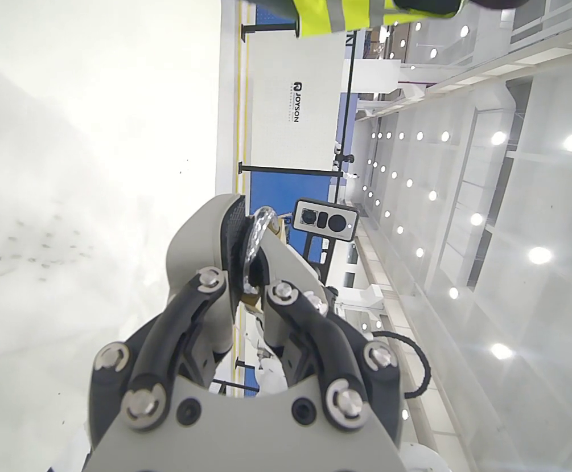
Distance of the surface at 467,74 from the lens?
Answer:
4.52 meters.
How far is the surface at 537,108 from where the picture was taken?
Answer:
3.93 meters.
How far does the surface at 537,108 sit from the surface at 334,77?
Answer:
3.46 meters.
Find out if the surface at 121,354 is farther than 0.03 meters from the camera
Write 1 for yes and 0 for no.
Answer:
1
